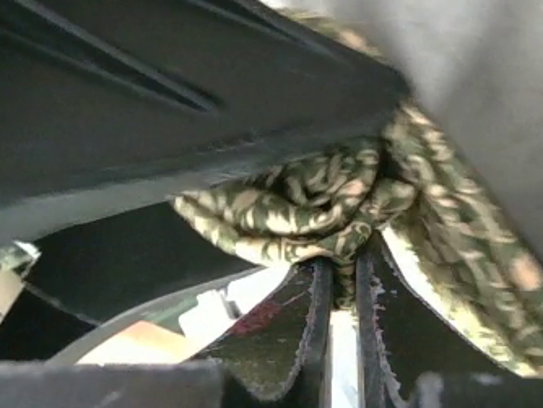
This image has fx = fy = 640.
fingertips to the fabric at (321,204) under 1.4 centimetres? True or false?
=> false
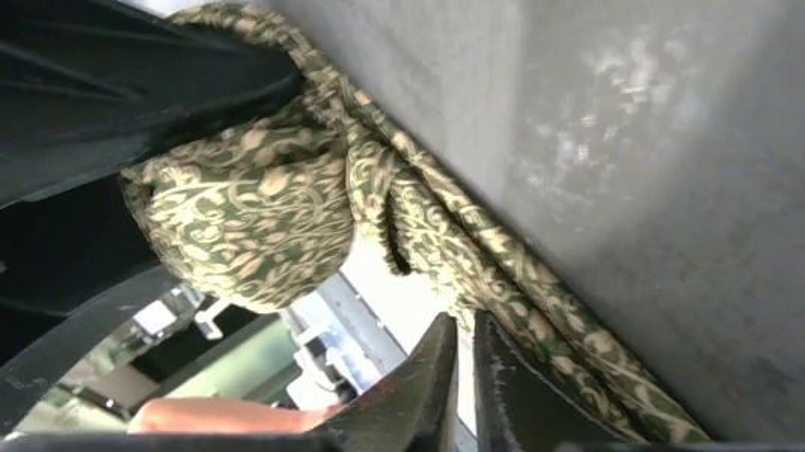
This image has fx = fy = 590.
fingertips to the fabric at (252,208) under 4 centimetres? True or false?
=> false
